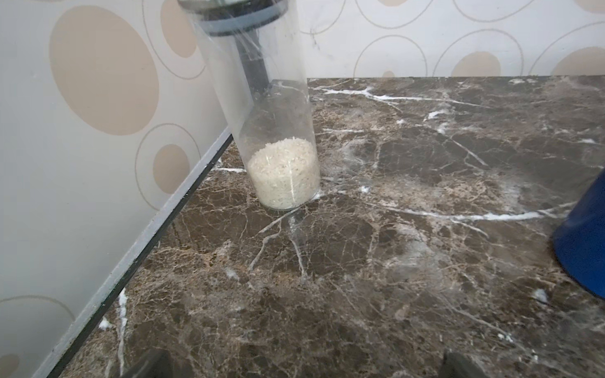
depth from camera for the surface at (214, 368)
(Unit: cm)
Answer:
16.7cm.
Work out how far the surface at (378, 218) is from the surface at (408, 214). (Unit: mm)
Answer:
24mm.
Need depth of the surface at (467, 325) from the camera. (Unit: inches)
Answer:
6.3in.
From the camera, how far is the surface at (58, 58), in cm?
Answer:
23.4cm.
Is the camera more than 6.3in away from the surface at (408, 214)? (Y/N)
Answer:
Y.
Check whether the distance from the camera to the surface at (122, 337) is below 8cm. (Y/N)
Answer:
N.
